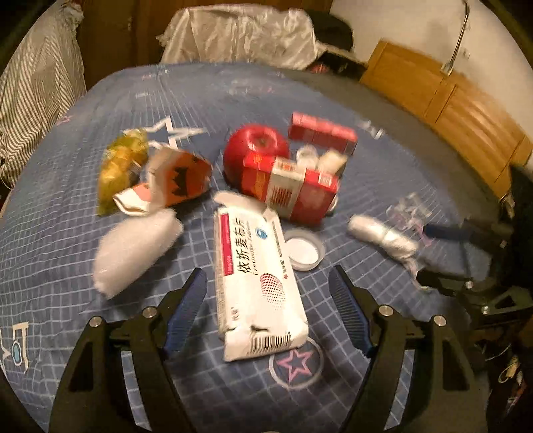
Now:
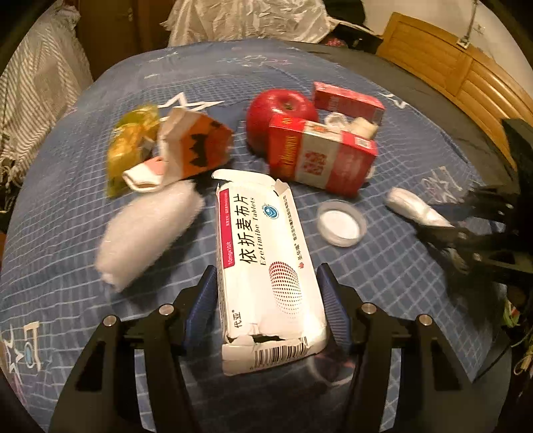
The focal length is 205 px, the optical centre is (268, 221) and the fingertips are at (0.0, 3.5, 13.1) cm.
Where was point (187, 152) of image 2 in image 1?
[170, 183]
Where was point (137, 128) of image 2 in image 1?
[126, 152]
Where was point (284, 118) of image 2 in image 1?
[257, 155]
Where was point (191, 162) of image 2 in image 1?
[173, 192]
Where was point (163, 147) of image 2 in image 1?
[150, 178]
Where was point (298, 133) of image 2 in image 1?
[267, 170]
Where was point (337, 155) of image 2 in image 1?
[301, 191]
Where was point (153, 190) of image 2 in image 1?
[140, 214]
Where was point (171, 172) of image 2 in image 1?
[156, 200]
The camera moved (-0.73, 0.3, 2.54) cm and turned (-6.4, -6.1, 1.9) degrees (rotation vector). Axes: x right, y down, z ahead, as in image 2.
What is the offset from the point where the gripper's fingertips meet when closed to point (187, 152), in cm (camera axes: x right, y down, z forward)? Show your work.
Same point in image 1: (170, 183)
Lens distortion: too large to triangulate
Depth ≈ 13.1 cm
Right of the camera ≈ -5.7 cm
Down from the camera ≈ -4.9 cm
Offset = (right, down, depth) − fingertips = (-5.7, -4.9, 13.1) − (0.0, 3.5, 13.1) = (-5.7, -8.4, 0.0) cm
Would closing now pinch that exact spot? no
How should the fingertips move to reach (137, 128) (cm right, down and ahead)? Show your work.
Same point in image 1: (126, 152)
Lens distortion: too large to triangulate
Depth ≈ 15.8 cm
Right of the camera ≈ -13.2 cm
Down from the camera ≈ -9.3 cm
Offset = (right, down, depth) − fingertips = (-13.2, -9.3, 15.8) − (0.0, 3.5, 13.1) = (-13.2, -12.8, 2.7) cm
Would closing now pinch that exact spot? no
